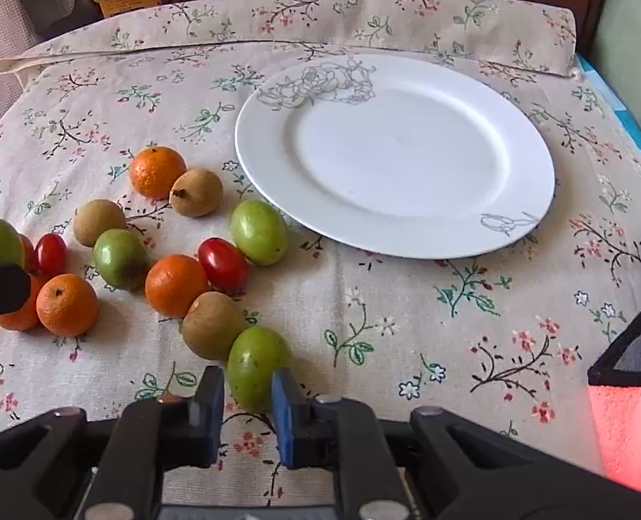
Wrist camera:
I want to know how far the surface at column 453, row 463 is from the surface at column 380, row 69.
a) 0.081m
b) 0.162m
c) 0.041m
d) 0.323m
=> d)
For the surface at column 370, row 29 and the surface at column 357, row 275, how much farther from the camera is the first?
a) 0.151m
b) 0.095m
=> a)
I need to know which is nearer the camera, the surface at column 380, row 69 or the surface at column 337, row 280.
a) the surface at column 380, row 69
b) the surface at column 337, row 280
=> b)
What distance is the surface at column 109, row 193 from the camera at?
a) 0.273m
b) 0.167m
=> a)
